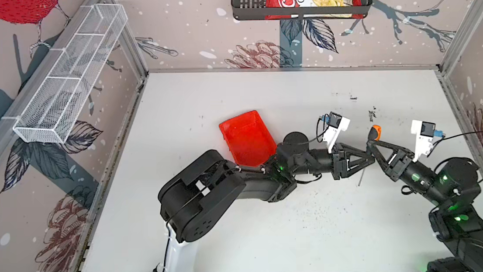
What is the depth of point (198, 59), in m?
1.238
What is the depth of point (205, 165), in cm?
53.6
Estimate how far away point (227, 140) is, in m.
0.968
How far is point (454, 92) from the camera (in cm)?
121.8
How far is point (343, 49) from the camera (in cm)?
121.5
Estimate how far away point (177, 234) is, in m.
0.500
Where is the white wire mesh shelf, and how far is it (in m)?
(77, 61), 0.827 m
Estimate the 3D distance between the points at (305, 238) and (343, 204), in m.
0.143
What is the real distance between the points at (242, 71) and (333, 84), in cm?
36.7
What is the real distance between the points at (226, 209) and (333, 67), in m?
0.848
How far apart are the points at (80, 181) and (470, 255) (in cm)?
96.5
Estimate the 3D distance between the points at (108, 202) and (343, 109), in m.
0.787
